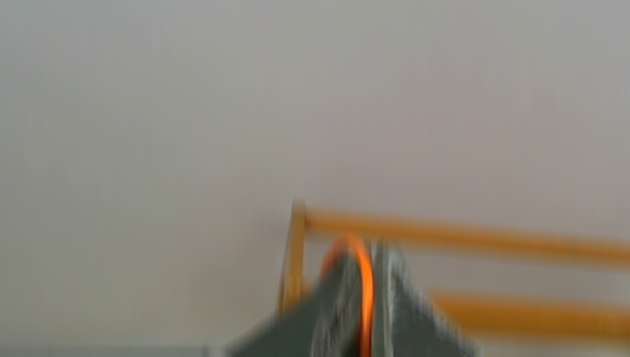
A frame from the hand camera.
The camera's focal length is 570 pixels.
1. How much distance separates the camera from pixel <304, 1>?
0.450 meters
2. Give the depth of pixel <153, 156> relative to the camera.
0.544 meters
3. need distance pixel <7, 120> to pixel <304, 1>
0.272 meters
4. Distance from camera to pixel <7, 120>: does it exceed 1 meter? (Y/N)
N
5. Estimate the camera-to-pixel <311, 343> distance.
0.084 meters
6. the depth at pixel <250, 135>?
0.532 meters
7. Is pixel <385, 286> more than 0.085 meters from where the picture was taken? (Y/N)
Y
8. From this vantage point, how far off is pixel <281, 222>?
0.604 meters
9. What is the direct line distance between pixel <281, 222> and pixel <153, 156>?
0.143 meters
